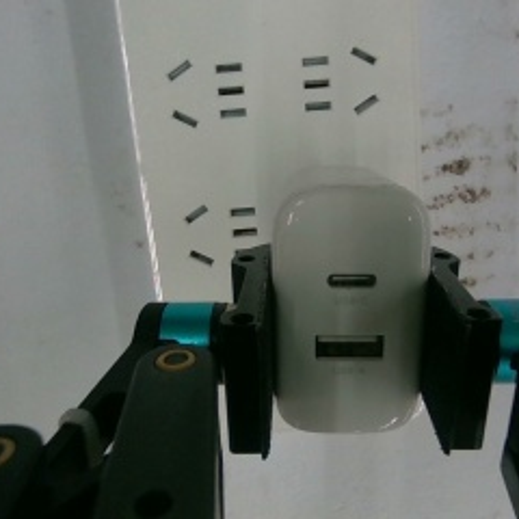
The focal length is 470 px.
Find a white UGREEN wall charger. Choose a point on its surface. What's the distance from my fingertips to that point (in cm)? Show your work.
Where the fingertips would meet: pixel (328, 286), depth ≈ 11.2 cm
White UGREEN wall charger: pixel (351, 232), depth ≈ 8.9 cm
Forward = object depth - fingertip depth = 8.9 - 11.2 = -2.3 cm
Right of the fingertips ≈ 0.3 cm
Down from the fingertips ≈ -1.2 cm
Total distance = √(forward² + right² + down²) = √((-2.3)² + 0.3² + (-1.2)²) = 2.6 cm
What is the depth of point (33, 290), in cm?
17.7
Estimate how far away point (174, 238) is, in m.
0.15
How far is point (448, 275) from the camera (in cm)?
9.4
